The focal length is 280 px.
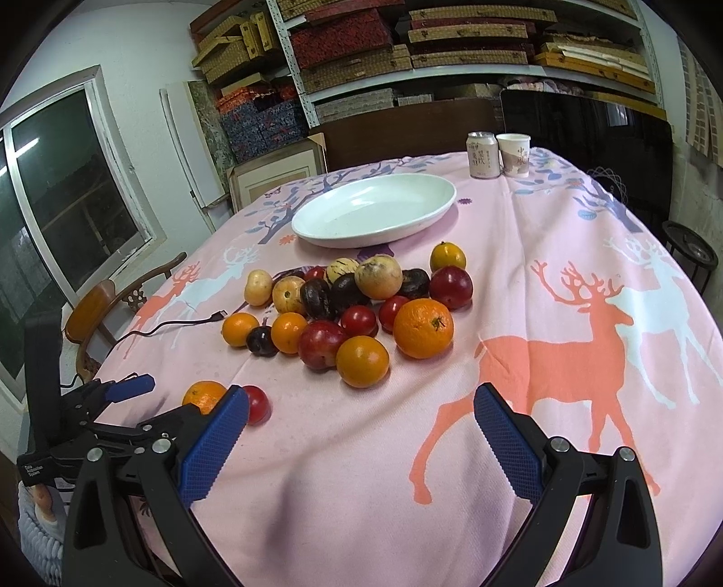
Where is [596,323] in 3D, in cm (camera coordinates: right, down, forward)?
(20.4, 1.3, 18.0)

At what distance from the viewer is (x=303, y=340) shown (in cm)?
21.4

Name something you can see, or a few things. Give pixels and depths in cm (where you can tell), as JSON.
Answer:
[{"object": "plate", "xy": [375, 210], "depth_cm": 44.0}, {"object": "can", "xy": [482, 155], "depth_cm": 44.1}, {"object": "wooden chair", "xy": [109, 303]}]

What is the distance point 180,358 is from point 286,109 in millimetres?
1484

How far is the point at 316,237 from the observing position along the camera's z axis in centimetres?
33.8

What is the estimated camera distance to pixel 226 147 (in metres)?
1.39

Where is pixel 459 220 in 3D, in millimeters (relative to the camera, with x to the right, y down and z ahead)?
(136, -125, 365)

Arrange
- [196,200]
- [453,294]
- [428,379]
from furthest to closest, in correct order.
1. [196,200]
2. [453,294]
3. [428,379]

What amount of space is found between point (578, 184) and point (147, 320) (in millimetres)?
792

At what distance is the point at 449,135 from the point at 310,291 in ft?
3.86

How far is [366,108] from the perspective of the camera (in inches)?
43.15

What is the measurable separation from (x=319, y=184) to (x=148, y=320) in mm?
524

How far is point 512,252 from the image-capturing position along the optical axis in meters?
0.28

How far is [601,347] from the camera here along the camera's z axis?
0.16m

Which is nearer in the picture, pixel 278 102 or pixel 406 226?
pixel 406 226

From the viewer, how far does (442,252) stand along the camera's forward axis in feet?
0.85

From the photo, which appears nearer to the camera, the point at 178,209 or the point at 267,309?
the point at 267,309

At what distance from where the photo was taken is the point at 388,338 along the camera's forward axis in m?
0.24
